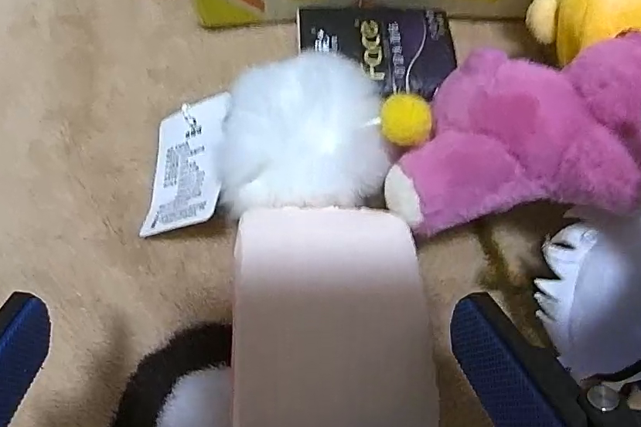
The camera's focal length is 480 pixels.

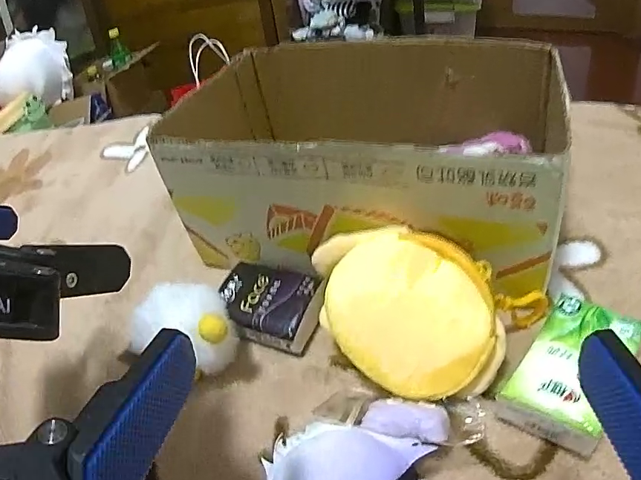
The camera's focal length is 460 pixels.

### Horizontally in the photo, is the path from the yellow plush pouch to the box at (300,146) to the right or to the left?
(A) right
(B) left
(B)

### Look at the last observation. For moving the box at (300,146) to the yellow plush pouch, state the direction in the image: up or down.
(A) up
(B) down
(B)

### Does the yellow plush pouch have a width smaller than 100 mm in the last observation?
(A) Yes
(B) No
(A)

